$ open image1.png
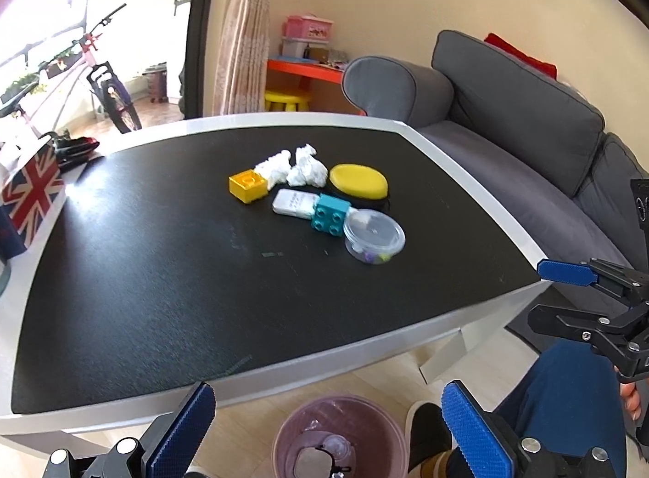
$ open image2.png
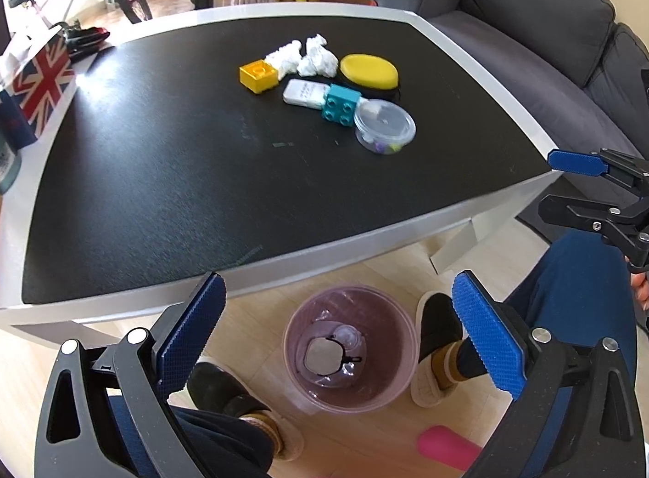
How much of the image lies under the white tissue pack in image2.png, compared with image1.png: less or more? more
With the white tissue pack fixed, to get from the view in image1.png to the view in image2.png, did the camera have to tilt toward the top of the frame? no
